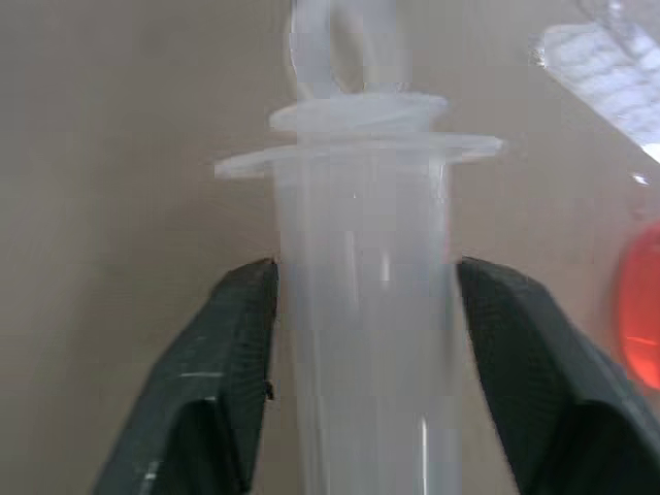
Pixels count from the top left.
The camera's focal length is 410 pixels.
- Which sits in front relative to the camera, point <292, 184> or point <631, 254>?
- Point <292, 184>, I think.
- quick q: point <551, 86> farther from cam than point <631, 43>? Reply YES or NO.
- NO
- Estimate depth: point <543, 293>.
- The camera is 3.0 inches from point <543, 293>.
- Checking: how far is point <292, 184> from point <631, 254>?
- Approximately 7.2 inches.
